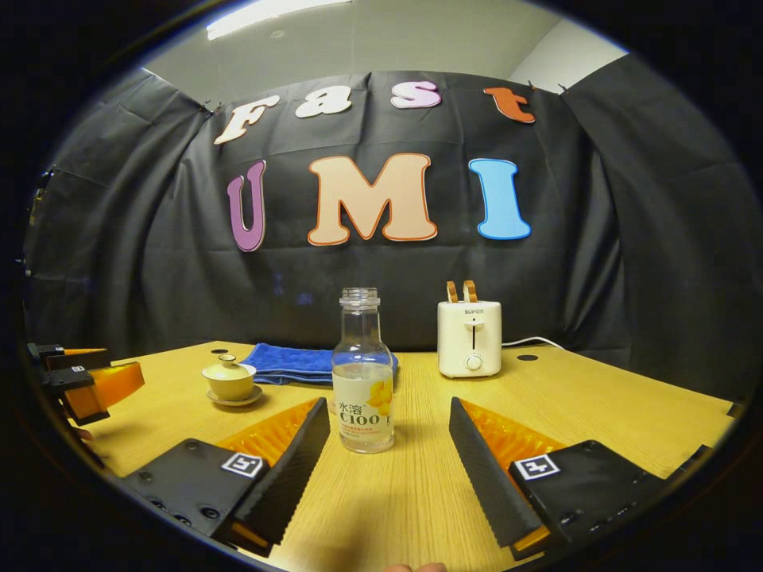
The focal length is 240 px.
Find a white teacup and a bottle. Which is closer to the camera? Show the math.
White teacup: at (227, 376), depth ≈ 26.8 cm
Bottle: at (362, 358), depth ≈ 21.3 cm
Compare the depths: 21.3 < 26.8
Closer: bottle
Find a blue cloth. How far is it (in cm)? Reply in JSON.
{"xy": [295, 368], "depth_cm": 41.4}
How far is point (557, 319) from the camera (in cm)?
63.8
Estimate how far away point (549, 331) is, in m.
0.65
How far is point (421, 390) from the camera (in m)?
0.40
